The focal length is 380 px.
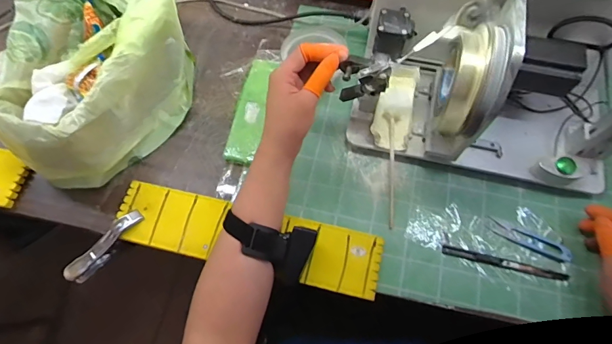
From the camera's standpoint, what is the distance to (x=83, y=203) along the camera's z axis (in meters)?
0.521

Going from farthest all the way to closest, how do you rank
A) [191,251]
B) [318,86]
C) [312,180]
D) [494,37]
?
[312,180] → [191,251] → [318,86] → [494,37]

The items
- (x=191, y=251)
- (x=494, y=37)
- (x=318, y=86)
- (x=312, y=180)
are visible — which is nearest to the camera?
(x=494, y=37)

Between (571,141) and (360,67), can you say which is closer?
(360,67)

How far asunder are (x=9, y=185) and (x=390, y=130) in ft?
1.764

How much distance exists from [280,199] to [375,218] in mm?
140

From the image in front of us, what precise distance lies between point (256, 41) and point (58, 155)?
34.4 cm

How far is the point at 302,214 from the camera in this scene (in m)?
0.512

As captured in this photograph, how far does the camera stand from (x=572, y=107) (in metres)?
0.551

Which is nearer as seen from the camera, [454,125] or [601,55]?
[454,125]

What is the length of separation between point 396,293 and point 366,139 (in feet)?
0.687

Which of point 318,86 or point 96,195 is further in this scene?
point 96,195

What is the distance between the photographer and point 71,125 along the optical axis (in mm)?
445

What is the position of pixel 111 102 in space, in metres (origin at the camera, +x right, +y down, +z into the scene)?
(-0.254, -0.090, 0.492)

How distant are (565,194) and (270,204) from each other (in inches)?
15.61

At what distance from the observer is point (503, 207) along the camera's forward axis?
1.683 feet

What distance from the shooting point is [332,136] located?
56.1cm

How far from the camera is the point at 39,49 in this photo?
505 millimetres

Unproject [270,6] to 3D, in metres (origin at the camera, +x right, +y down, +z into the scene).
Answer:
(-0.064, -0.294, 0.672)

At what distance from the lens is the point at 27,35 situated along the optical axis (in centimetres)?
50.4

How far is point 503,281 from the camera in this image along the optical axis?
0.474 m

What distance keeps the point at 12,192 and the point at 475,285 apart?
0.632 metres

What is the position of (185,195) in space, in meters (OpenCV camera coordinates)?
(-0.164, 0.032, 0.515)
